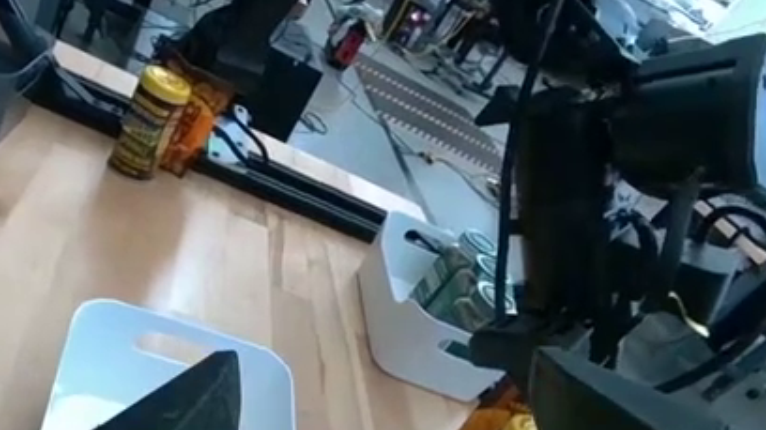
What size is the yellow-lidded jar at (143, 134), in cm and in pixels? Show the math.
Physical size ~ 11.2 cm
Opposite edges: (126, 174), (171, 72)
Size in the image = sqrt((171 - 126)**2 + (174 - 72)**2) = 111 px
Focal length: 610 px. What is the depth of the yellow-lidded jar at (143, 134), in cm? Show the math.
Distance from the camera = focal length * physical size / size in the image = 610 * 11.2 / 111 = 61.5 cm
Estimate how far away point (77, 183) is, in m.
0.575
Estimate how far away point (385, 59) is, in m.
5.371
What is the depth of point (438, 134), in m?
4.748
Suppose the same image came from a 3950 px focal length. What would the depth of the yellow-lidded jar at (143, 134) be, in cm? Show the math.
Distance from the camera = focal length * physical size / size in the image = 3950 * 11.2 / 111 = 398.6 cm
